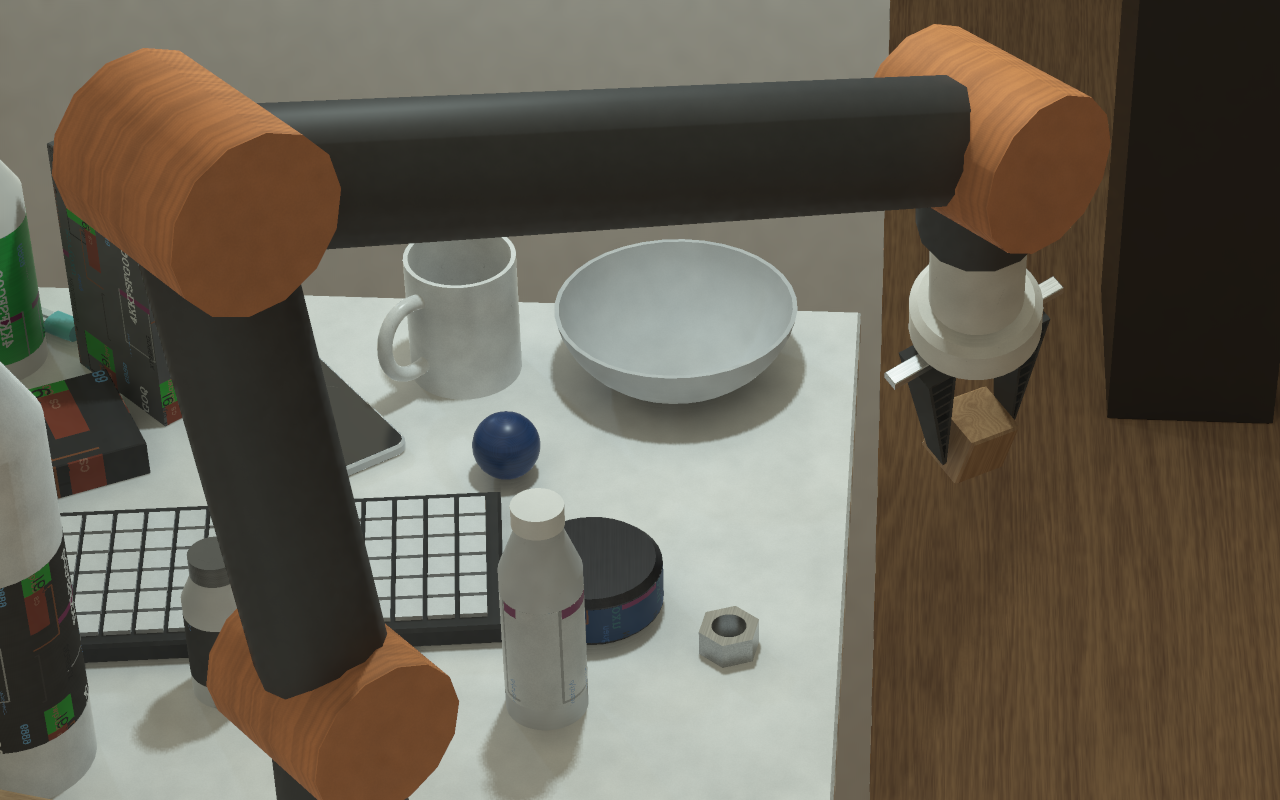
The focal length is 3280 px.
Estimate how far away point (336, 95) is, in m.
2.510
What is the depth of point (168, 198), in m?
1.359
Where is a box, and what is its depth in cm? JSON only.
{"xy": [90, 434], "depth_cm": 206.1}
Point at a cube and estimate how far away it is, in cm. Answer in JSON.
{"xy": [977, 435], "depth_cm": 186.3}
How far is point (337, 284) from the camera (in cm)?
261.5
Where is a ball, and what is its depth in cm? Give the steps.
Location: (506, 445)
Edges: (482, 421), (530, 469)
Span in pixels = √((530 − 482)² + (469 − 421)²) = 68 px
Actual span ≈ 4.2 cm
Distance = focal length × actual span / span in pixels = 3280 × 4.2 / 68 = 202.6 cm
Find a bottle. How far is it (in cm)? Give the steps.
Location: (542, 615)
Edges: (500, 611), (584, 606)
Span in pixels = √((584 − 500)² + (611 − 606)²) = 84 px
Actual span ≈ 4.7 cm
Distance = focal length × actual span / span in pixels = 3280 × 4.7 / 84 = 183.5 cm
